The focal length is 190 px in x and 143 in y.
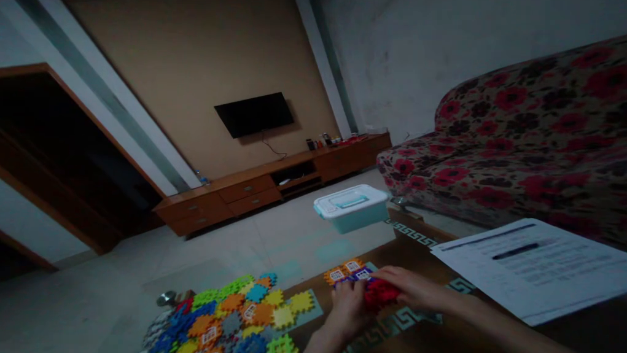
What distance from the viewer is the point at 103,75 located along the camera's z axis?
1.367 m

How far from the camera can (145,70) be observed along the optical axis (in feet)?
5.417

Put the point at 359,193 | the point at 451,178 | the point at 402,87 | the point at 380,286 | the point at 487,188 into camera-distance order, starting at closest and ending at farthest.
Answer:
the point at 380,286 < the point at 359,193 < the point at 487,188 < the point at 451,178 < the point at 402,87

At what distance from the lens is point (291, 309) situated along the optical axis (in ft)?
1.490

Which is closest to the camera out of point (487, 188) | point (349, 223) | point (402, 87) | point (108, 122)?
point (349, 223)

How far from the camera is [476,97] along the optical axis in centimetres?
127.4

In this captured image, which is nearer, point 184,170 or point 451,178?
point 451,178

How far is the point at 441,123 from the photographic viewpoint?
151.3 centimetres

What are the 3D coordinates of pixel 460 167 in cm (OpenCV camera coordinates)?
(76.4, -6.5, 105.1)

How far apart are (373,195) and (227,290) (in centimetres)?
60.2

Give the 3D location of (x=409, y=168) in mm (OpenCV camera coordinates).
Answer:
(576, -68, 1206)

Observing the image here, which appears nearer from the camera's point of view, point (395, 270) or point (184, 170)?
point (395, 270)

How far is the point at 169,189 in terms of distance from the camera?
6.401 ft

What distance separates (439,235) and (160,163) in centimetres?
231.0

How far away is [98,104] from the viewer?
1475 mm

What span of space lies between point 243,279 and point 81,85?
218.3cm

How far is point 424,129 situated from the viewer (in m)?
2.104

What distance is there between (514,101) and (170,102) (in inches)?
101.22

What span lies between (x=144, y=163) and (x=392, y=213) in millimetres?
2277

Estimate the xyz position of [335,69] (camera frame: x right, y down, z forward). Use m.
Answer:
(0.240, -1.606, 2.228)

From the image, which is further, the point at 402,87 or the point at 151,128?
the point at 402,87

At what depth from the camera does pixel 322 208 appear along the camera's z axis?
710 mm

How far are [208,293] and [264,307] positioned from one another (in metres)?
0.224
